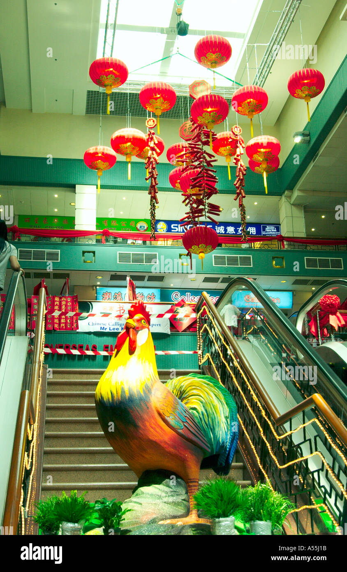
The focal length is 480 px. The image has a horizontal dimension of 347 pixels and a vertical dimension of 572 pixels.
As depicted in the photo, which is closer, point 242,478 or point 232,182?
point 242,478

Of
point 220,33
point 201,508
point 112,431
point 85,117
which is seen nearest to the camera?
point 201,508

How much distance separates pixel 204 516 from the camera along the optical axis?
2342mm

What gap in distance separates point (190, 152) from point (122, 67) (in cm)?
242

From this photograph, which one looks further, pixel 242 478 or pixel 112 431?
pixel 242 478

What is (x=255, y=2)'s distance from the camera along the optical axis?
41.7ft

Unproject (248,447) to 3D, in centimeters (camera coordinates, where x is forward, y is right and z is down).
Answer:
(403, 63, 135)

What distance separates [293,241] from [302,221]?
1542mm

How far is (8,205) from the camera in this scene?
670 inches

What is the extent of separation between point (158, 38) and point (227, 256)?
21.7 ft

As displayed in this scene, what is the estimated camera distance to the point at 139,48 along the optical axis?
1410 centimetres

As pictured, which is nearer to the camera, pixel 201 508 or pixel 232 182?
pixel 201 508

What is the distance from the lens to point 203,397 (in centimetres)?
326

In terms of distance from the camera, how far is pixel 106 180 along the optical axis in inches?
625

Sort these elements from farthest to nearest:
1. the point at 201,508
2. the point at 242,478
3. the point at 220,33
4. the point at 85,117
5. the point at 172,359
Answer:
the point at 85,117 > the point at 220,33 > the point at 172,359 > the point at 242,478 > the point at 201,508

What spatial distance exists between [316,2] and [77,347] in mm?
11034

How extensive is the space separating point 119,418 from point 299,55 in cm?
1430

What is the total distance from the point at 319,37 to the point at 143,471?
1436 cm

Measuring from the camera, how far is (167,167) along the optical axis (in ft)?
53.5

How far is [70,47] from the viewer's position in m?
13.6

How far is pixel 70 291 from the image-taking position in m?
16.1

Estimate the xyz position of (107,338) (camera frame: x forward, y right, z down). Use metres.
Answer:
(8.80, -1.20, 0.96)

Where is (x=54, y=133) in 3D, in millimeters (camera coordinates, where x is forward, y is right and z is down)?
(16359, -4049, -5151)
